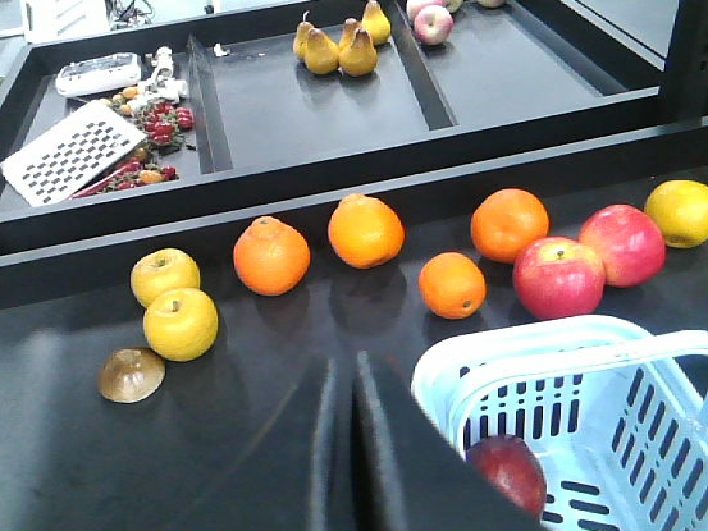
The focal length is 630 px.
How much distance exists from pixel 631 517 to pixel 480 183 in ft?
1.474

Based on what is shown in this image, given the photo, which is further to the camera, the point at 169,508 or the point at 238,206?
the point at 238,206

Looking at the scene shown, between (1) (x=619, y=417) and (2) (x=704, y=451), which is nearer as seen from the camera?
(2) (x=704, y=451)

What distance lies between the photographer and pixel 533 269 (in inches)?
26.78

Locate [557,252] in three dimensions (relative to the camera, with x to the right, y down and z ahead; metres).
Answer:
(0.216, -0.014, 0.682)

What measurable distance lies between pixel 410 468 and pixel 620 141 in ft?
2.884

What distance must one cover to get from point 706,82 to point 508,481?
64.6cm

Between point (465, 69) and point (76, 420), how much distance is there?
0.920m

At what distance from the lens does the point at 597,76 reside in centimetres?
115.2

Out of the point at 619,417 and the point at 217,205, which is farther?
the point at 217,205

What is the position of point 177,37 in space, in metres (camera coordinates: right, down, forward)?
(-0.390, -0.504, 1.388)

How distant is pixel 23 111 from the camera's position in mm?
1229

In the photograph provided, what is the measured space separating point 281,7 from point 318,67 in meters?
0.243

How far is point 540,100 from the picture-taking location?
3.638 ft

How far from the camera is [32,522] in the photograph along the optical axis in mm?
596

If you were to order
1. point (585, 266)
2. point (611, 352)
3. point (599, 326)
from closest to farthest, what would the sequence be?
point (611, 352) → point (599, 326) → point (585, 266)

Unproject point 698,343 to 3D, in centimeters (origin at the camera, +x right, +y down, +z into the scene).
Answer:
(19.9, 4.5, 37.7)

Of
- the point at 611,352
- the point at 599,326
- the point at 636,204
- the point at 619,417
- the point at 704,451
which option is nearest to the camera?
the point at 611,352

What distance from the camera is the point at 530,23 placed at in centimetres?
135.2

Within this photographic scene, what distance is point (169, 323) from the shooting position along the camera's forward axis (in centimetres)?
69.0

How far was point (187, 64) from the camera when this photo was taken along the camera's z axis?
1355 millimetres

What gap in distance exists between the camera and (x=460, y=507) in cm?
7.2

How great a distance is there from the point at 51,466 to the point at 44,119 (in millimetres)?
819
